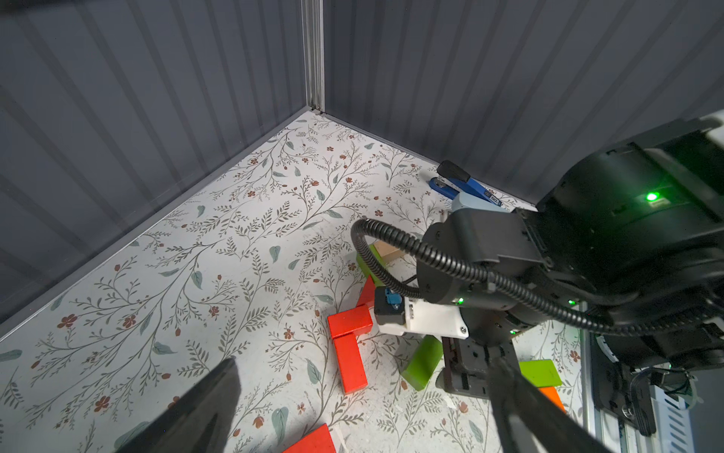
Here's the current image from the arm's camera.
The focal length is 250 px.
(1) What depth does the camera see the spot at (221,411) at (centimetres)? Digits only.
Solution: 8
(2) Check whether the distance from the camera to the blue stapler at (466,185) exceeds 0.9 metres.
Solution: no
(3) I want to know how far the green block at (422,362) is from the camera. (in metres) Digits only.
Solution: 0.32
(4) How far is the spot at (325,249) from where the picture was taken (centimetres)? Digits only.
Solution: 45
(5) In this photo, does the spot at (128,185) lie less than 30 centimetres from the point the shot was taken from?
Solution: no
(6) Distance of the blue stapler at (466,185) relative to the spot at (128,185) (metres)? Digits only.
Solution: 0.61
